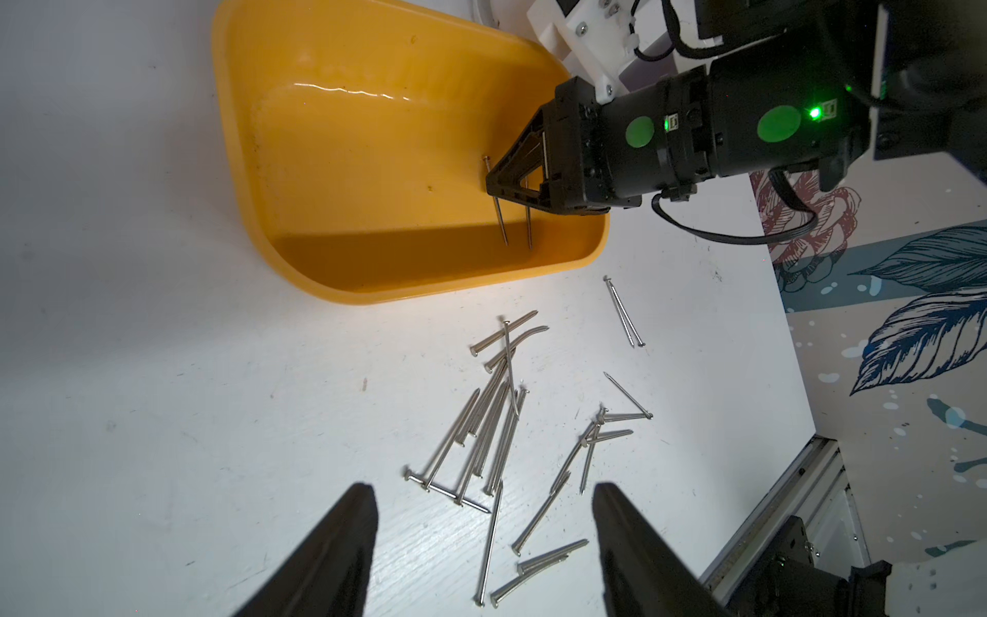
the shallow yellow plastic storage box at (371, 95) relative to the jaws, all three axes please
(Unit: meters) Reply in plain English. About 0.084 m left, 0.100 m up and 0.225 m forward.
